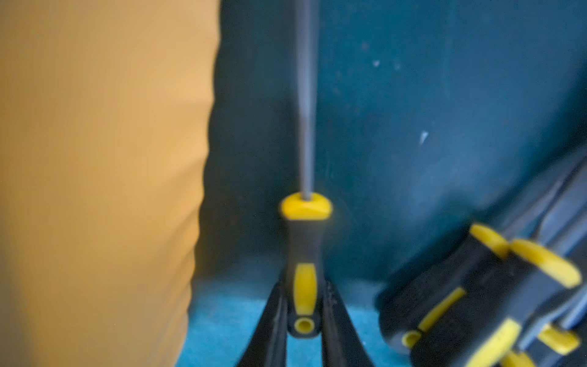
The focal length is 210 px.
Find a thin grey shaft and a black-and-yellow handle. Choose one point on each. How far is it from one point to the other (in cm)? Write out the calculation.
Thin grey shaft: pixel (306, 64), depth ≈ 5.9 cm
Black-and-yellow handle: pixel (304, 214), depth ≈ 7.2 cm
Offset in the image plane ≈ 4.2 cm
Depth offset = 7.2 − 5.9 = 1.3 cm
Distance = √(offset in the image plane² + depth offset²) = √(4.2² + 1.3²) = 4.4 cm
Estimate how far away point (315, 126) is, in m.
0.07
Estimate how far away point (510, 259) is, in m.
0.07
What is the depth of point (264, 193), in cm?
7.8
